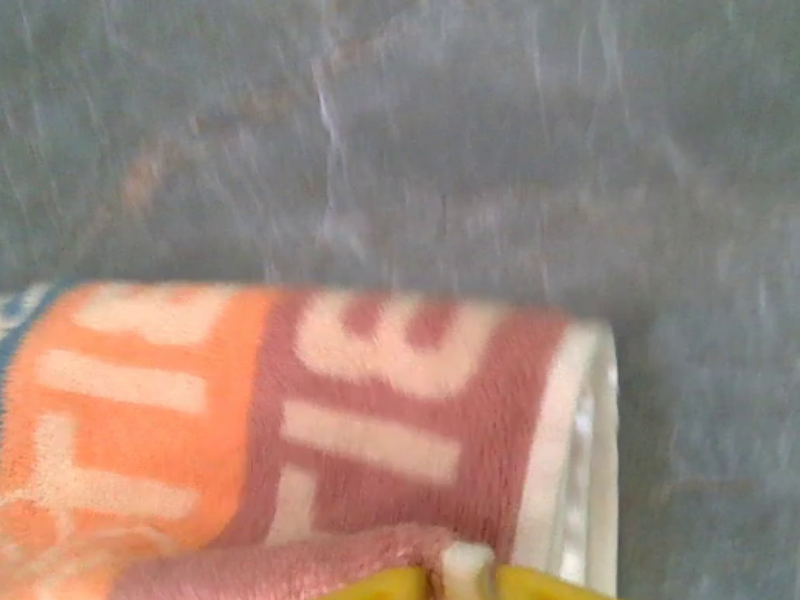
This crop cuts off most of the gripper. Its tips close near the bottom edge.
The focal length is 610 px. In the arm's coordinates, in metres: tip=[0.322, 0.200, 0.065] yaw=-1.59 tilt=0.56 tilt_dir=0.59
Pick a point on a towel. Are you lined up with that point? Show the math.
Towel: pixel (193, 458)
Where the gripper would land: (461, 594)
Offset right in the image ~ -0.061 m
Offset up in the image ~ 0.017 m
Image right, in the arm's axes = (cos(yaw), sin(yaw)) = (cos(-1.59), sin(-1.59)) = (-0.019, -1.000)
Image up, in the arm's axes = (-sin(yaw), cos(yaw)) = (1.000, -0.019)
Move = offset right * image right + offset up * image up = -0.061 * (-0.019, -1.000) + 0.017 * (1.000, -0.019) = (0.018, 0.061) m
Target = tip + move = (0.322, 0.200) + (0.018, 0.061) = (0.340, 0.261) m
Distance to move = sqrt(0.018**2 + 0.061**2) = 0.064 m
Lined up (within 0.02 m)? 0.064 >= 0.02, so no
